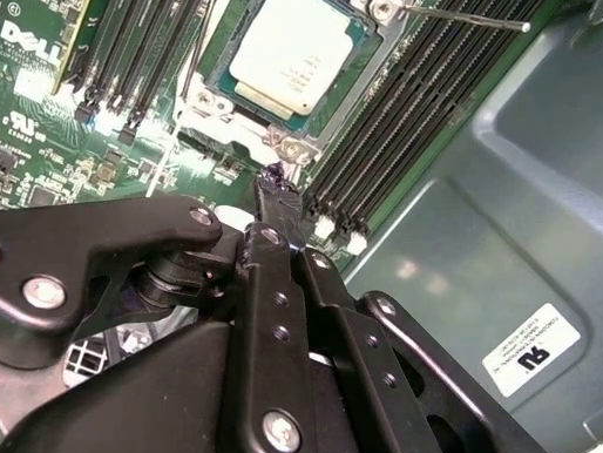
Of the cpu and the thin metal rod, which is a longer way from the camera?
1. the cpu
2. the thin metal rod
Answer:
1
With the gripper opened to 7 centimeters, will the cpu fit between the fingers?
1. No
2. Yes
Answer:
2
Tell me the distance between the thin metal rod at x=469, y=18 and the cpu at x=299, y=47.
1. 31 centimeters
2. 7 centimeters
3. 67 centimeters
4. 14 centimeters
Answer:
2
